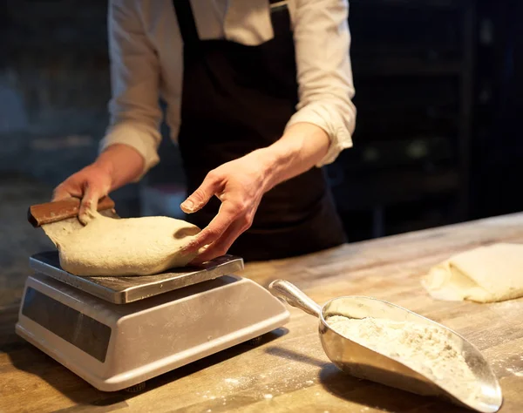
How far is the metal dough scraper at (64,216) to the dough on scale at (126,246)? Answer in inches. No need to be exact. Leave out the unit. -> 8
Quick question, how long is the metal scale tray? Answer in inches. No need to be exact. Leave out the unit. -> 11
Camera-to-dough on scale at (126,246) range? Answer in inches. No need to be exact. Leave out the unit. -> 46
